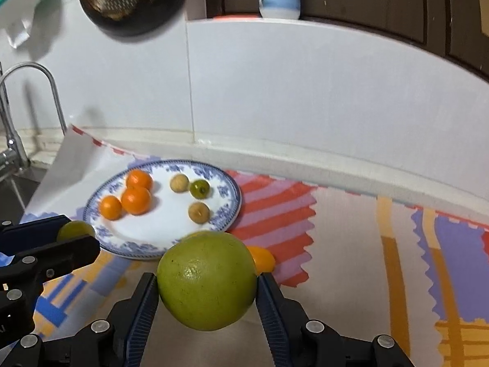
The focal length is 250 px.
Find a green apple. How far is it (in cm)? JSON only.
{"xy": [206, 274], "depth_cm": 10.0}
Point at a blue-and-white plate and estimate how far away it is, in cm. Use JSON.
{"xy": [147, 235], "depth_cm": 29.8}
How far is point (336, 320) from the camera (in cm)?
19.6
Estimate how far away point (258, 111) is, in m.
0.344
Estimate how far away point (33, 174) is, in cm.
51.3
